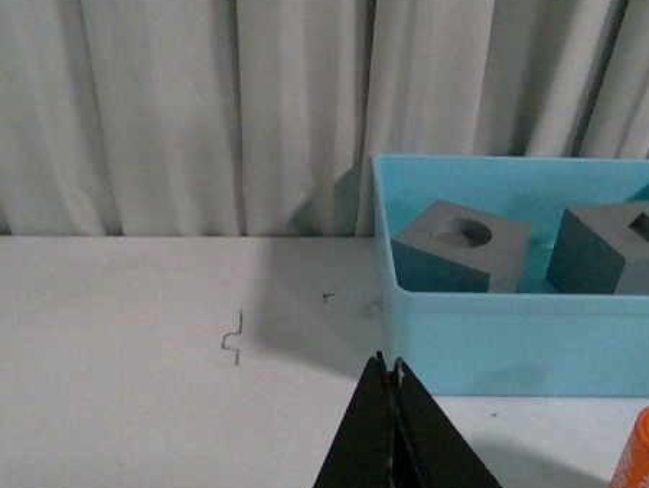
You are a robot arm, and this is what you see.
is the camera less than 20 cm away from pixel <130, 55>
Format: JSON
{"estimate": false}

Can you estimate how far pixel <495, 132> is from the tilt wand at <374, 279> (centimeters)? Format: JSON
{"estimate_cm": null}

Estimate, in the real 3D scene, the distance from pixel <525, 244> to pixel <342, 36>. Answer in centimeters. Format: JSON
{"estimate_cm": 24.1}

